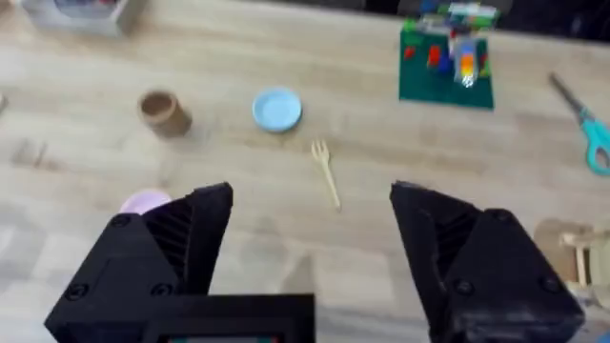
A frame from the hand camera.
Input: Along the viewing direction, how far away is point column 571, row 75 (centimeters)?
Output: 62.3 centimeters
Input: Along the viewing direction, how far away is point column 177, row 180 (centimeters)?
Output: 52.4 centimeters
Input: Along the viewing direction, how far away is point column 343, row 95 (centimeters)?
Output: 59.2 centimeters
Input: Along the viewing direction, how far away is point column 489, row 66 (centimeters)?
Output: 62.3 centimeters
